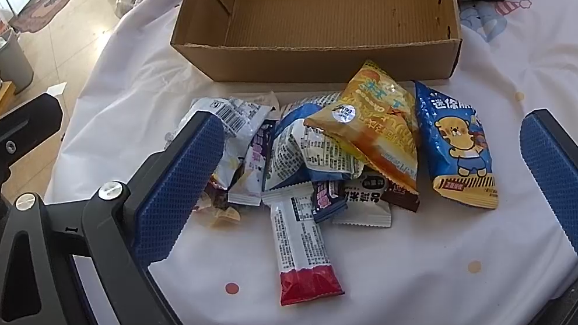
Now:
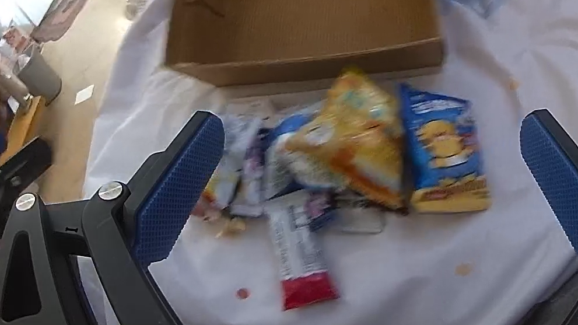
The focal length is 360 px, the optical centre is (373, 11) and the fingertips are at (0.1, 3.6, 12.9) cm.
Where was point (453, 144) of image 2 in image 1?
[466, 140]
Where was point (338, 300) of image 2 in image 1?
[342, 296]
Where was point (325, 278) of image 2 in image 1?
[330, 272]
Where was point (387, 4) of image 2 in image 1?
[400, 16]
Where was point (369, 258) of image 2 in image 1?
[377, 253]
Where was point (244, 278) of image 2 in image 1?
[236, 272]
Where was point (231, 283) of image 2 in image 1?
[220, 276]
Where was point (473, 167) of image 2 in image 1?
[484, 163]
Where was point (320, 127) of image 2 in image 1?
[344, 107]
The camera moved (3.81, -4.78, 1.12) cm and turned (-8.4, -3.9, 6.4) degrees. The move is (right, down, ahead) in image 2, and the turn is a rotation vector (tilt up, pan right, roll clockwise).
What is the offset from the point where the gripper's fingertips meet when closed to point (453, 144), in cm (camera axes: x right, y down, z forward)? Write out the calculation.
Match in image 1: (466, 140)
Lens distortion: small
With the camera's turn undone = (466, 140) rotated by (8.4, 3.9, -6.4) degrees = (499, 73)
Parallax in y = 73 - 144 = -71 px
Pixels from centre = 73 - 11 = 62 px
Depth = (focal length × move down - pixels from centre × move ahead) / parallax = (360 × (-4.78) - 62 × 1.12) / (-71) = (-1720.8 - 69.44) / (-71) = -1790.24 / (-71) = 25.2 cm
Right of the camera ≈ 6.0 cm
Down from the camera ≈ 10.0 cm
Offset = (right, down, depth) - fingertips = (6.0, 10.0, 25.2) - (0.1, 3.6, 12.9) = (5.9, 6.4, 12.3) cm
Between the fingers? no
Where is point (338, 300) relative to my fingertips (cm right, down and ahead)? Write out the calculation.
Match in image 1: (342, 296)
Lens distortion: too large to triangulate
Depth ≈ 20.2 cm
Right of the camera ≈ -2.6 cm
Down from the camera ≈ 21.4 cm
Offset = (right, down, depth) - fingertips = (-2.6, 21.4, 20.2) - (0.1, 3.6, 12.9) = (-2.7, 17.8, 7.3) cm
Between the fingers? no
